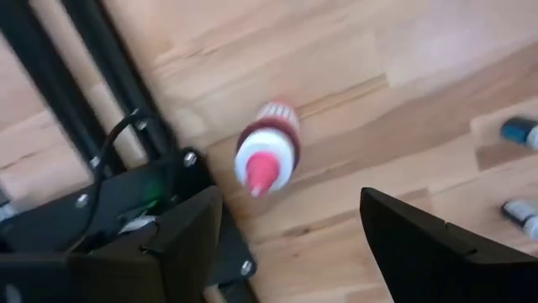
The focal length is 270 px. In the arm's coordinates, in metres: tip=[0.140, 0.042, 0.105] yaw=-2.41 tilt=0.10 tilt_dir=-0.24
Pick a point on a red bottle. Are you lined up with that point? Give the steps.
Red bottle: at (268, 157)
Going straight down, the gripper lands at: (292, 138)
Offset right in the image ≈ -0.012 m
Offset up in the image ≈ 0.014 m (as if seen from straight overhead; perspective puts the point's pixel below the landing spot)
Image right, in the arm's axes = (cos(yaw), sin(yaw)) = (cos(-2.41), sin(-2.41)) = (-0.744, -0.668)
Image up, in the arm's axes = (-sin(yaw), cos(yaw)) = (0.668, -0.744)
Move = offset right × image right + offset up × image up = -0.012 × (-0.744, -0.668) + 0.014 × (0.668, -0.744) = (0.018, -0.002) m
Target = tip + move = (0.140, 0.042) + (0.018, -0.002) = (0.158, 0.040) m
Length of the move = √(0.018² + (-0.002)²) = 0.018 m
Lined up (within 0.02 m)? 0.018 < 0.02, so yes
